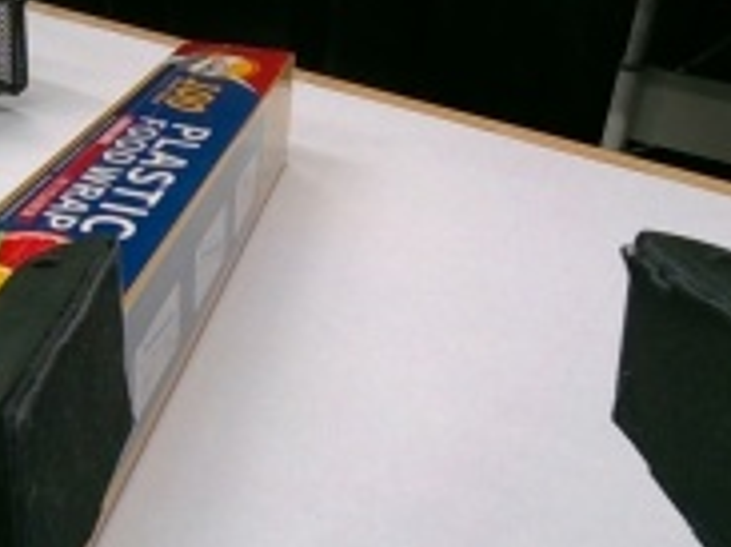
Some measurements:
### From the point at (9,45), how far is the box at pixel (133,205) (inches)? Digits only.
9.3

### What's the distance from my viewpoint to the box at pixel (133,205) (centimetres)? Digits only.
23.7

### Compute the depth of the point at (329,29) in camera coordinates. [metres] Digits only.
1.705

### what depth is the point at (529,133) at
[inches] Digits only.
19.6

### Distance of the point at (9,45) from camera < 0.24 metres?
no

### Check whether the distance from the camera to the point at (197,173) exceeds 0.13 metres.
yes

